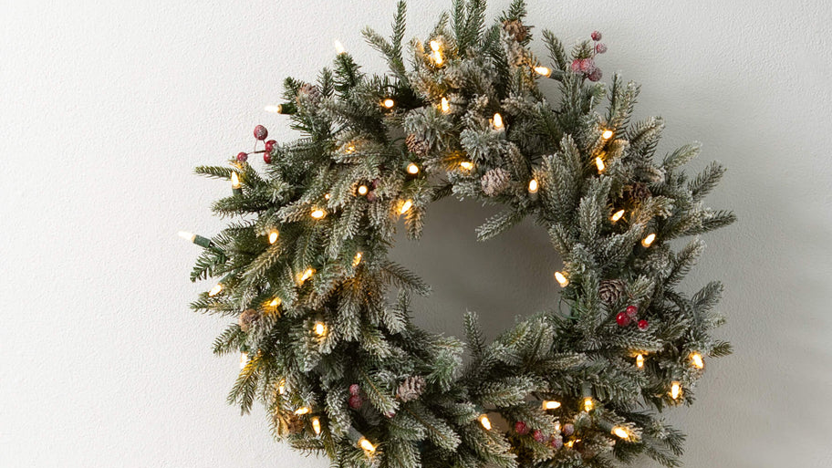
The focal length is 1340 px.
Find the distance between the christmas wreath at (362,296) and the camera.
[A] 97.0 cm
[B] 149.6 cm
B
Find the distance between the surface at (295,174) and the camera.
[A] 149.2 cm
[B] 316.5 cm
A
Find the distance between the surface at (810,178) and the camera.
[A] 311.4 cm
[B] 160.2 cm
B
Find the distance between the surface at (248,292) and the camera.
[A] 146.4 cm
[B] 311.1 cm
A
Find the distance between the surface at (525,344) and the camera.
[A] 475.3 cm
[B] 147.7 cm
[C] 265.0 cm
B
